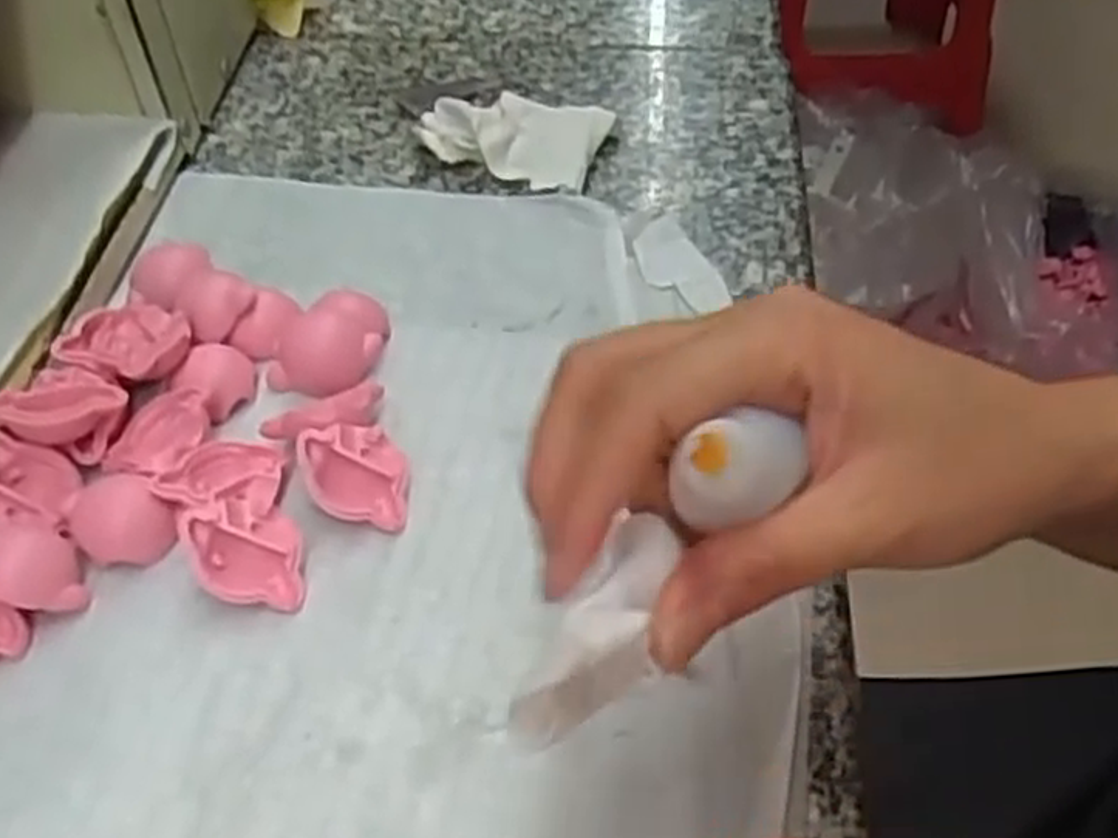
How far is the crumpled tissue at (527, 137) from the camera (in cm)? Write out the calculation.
Endpoints: (416, 124), (596, 155)
Physical span ~ 7.4 cm
Apparent span = sqrt((596 - 416)**2 + (155 - 124)**2) = 183 px
Focal length ~ 1130 px
Distance from the camera = focal length * physical span / apparent span = 1130 * 7.4 / 183 = 45.7 cm
